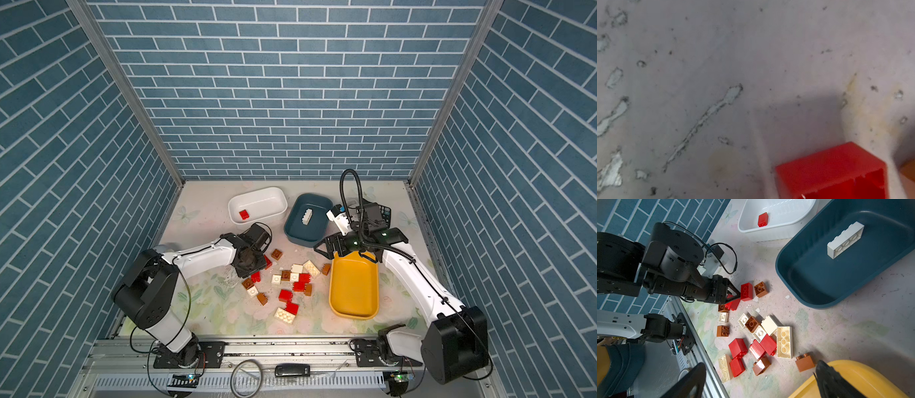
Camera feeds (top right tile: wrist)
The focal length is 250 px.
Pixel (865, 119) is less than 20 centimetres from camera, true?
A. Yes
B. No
A. Yes

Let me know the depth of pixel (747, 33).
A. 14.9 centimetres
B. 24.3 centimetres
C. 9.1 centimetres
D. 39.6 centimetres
C. 9.1 centimetres

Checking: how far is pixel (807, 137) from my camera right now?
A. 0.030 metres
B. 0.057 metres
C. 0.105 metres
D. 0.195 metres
C. 0.105 metres

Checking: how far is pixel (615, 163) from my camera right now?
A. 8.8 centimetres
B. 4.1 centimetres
A. 8.8 centimetres

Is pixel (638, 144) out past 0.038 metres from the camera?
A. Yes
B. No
A. Yes

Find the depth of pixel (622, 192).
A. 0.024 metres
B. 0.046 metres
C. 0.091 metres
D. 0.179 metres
C. 0.091 metres

